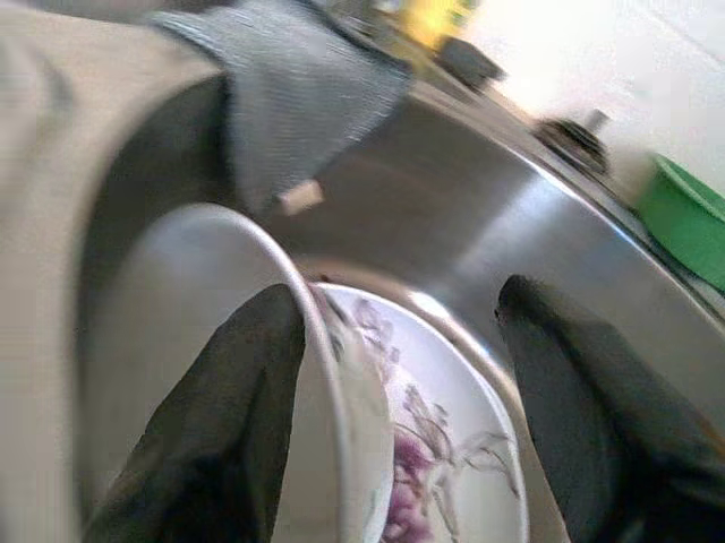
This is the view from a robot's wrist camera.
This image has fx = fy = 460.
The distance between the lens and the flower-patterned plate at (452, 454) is 10.9 inches.
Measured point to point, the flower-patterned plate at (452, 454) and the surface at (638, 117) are 13.7 inches apart.
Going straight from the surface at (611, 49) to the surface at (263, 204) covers 13.3 inches.
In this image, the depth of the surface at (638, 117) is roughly 16.5 inches.
